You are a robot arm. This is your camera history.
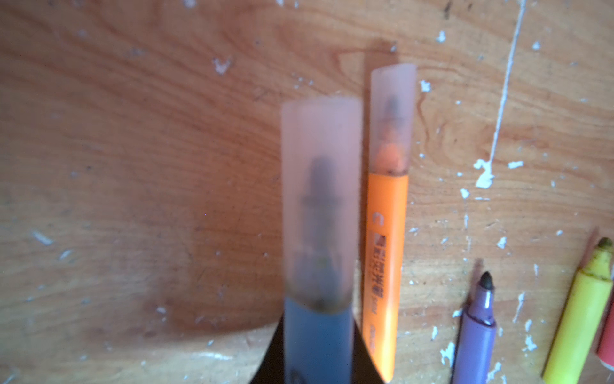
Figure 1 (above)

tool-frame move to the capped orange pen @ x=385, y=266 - Right 3.2 centimetres; up 1.9 centimetres; forward 0.5 centimetres
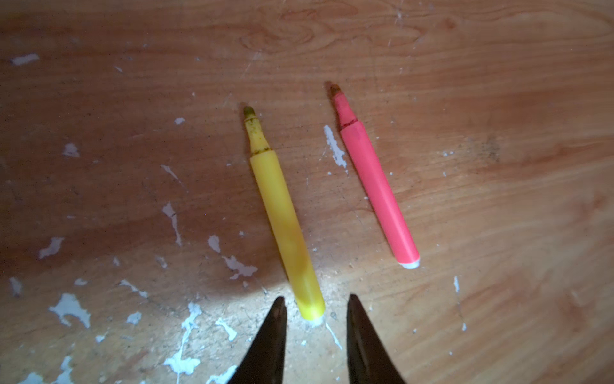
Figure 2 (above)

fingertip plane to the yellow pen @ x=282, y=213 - 4.0 centimetres
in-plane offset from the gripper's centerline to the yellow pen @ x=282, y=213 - Left 1.5 centimetres; up 2.0 centimetres
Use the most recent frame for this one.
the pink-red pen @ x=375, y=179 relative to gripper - Right 4.2 centimetres; up 2.9 centimetres; forward 6.2 centimetres
